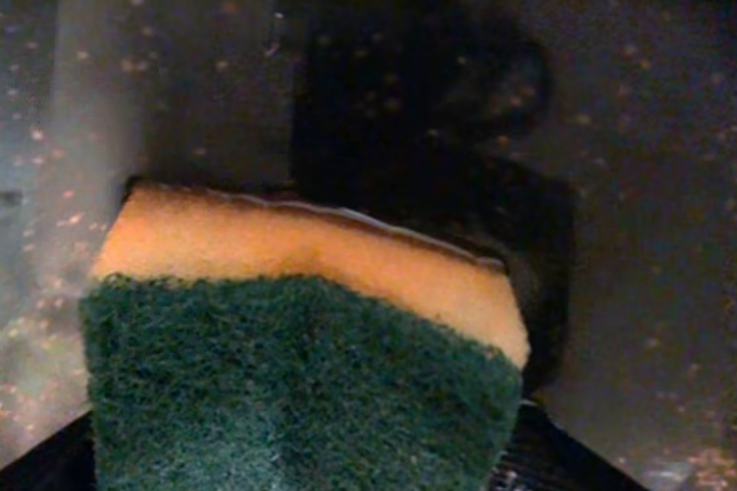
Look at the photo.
The sponge near (297, 382) closer than 6cm to the fingertips? Return JSON. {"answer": true}
